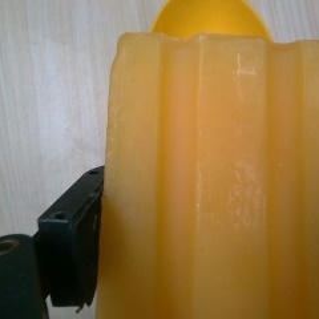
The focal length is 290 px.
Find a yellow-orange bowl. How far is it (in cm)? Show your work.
Pixel: (210, 21)
Opposite edges: (156, 18), (261, 20)
Span in the image = sqrt((261 - 156)**2 + (20 - 18)**2) = 105 px
Actual span ~ 6.2 cm
Depth = focal length * actual span / span in the image = 290 * 6.2 / 105 = 17.1 cm
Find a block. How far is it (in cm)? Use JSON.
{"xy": [230, 180], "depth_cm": 7.4}
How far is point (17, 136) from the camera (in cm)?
20.3
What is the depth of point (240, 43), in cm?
7.9
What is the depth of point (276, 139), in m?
0.078
